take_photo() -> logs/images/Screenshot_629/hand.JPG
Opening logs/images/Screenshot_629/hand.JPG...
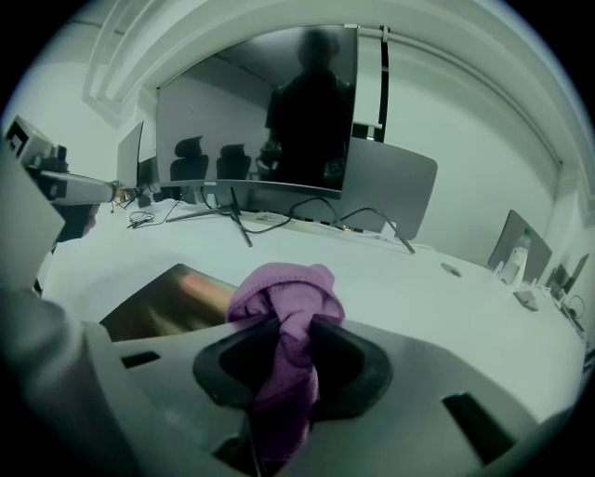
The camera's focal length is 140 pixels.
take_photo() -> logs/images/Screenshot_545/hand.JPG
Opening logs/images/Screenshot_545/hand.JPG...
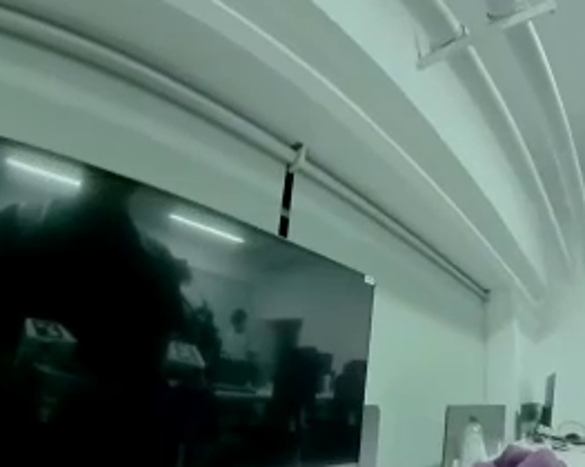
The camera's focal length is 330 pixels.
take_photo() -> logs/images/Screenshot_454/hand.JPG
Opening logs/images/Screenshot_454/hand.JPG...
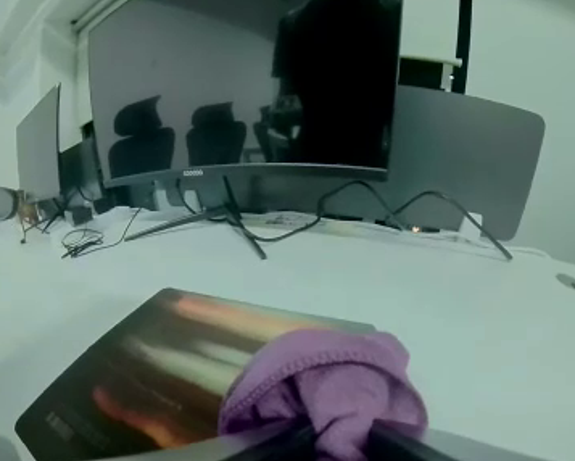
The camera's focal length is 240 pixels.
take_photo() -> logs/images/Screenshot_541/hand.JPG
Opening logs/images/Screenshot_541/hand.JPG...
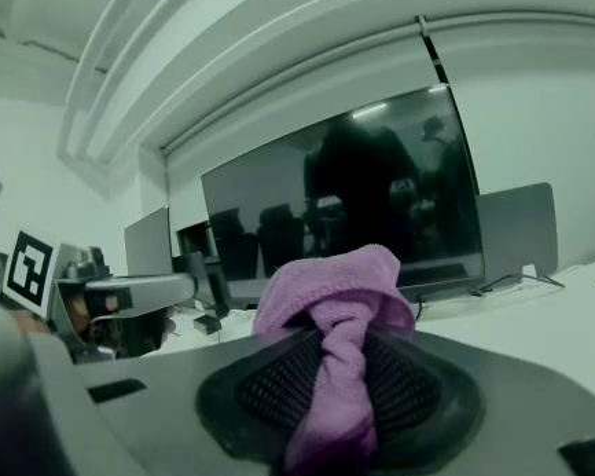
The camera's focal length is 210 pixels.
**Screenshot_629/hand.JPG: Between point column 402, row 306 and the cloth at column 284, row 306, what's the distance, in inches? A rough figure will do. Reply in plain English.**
The estimated distance from the cloth at column 284, row 306 to point column 402, row 306 is 7 in.

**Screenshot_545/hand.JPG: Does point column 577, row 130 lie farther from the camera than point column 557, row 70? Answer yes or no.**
Yes

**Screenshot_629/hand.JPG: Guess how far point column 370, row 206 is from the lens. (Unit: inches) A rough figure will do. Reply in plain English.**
In camera coordinates, point column 370, row 206 has a depth of 14 in.

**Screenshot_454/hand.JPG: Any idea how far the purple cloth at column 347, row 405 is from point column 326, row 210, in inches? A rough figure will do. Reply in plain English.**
A string stretched from the purple cloth at column 347, row 405 to point column 326, row 210 would measure 17 in.

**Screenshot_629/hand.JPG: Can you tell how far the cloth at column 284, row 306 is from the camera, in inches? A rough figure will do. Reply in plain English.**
Along the camera's viewing axis, the cloth at column 284, row 306 is 4 in out.

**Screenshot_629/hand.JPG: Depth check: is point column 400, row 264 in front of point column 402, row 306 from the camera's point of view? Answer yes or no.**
No

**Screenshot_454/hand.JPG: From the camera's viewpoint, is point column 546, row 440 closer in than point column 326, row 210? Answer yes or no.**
Yes

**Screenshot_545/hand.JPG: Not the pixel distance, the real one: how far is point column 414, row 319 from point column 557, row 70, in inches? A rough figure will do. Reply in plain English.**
The vector from point column 414, row 319 to point column 557, row 70 has a length of 77 in.

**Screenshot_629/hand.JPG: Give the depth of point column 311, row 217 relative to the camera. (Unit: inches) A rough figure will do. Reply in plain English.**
Point column 311, row 217 sits 16 in from the camera.

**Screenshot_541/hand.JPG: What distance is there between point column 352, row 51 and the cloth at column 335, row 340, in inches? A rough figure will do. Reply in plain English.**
Between point column 352, row 51 and the cloth at column 335, row 340, the distance is 40 in.

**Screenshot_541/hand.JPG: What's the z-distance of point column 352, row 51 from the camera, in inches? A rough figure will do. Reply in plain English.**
Point column 352, row 51 appears at a camera distance of 26 in.

